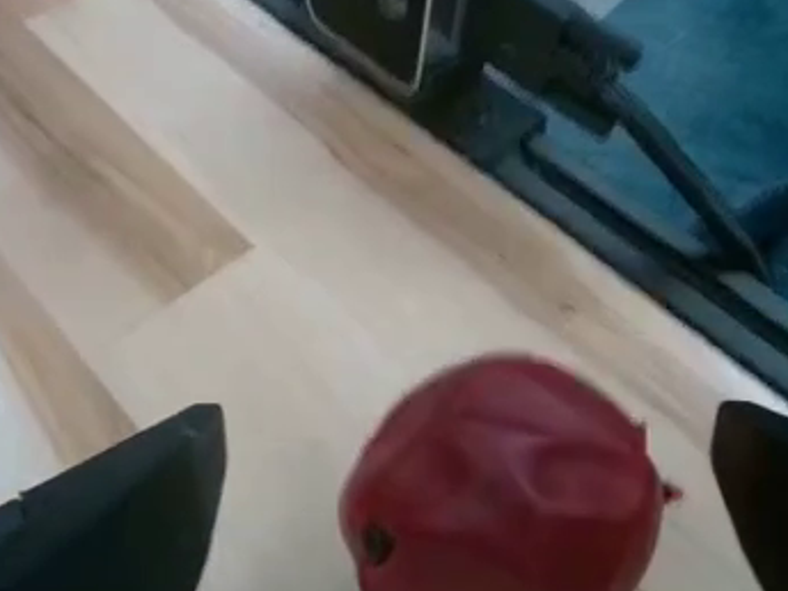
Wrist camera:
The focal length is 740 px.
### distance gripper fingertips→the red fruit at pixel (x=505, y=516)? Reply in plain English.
The gap from the gripper tips to the red fruit at pixel (x=505, y=516) is around 0.017 meters.

